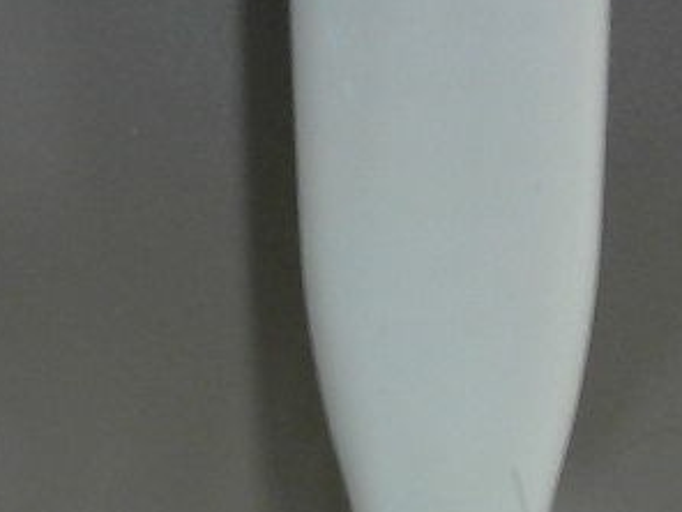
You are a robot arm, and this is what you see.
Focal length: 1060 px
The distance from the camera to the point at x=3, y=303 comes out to 20 cm.
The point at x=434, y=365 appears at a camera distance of 15 cm.
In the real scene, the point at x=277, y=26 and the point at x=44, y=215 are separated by 6 cm, point to point.
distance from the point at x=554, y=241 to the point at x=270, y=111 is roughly 7 cm
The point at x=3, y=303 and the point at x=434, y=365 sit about 9 cm from each other.
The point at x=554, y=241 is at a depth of 15 cm.
